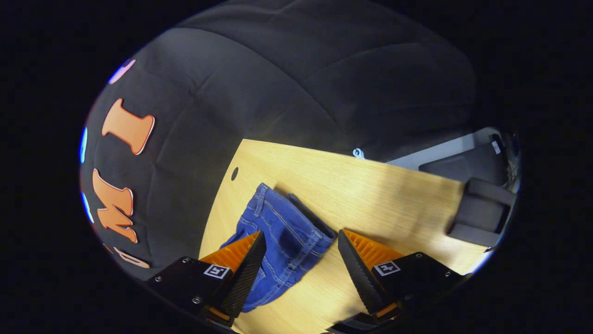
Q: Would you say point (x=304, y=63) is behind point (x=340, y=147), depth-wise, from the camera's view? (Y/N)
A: N
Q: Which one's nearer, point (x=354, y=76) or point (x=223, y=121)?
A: Point (x=354, y=76)
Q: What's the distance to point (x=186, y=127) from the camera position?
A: 42.6 centimetres
